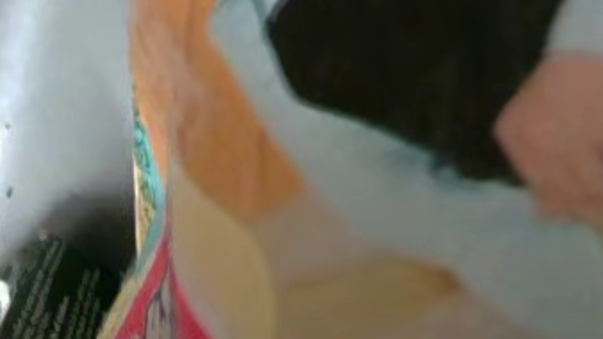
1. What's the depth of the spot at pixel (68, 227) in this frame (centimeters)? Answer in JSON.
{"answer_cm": 14.6}
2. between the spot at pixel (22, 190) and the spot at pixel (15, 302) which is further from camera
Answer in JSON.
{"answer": "spot at pixel (22, 190)"}
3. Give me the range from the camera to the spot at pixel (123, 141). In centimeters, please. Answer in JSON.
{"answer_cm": 13.7}
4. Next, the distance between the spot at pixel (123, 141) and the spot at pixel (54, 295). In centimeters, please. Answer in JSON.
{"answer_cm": 3.8}
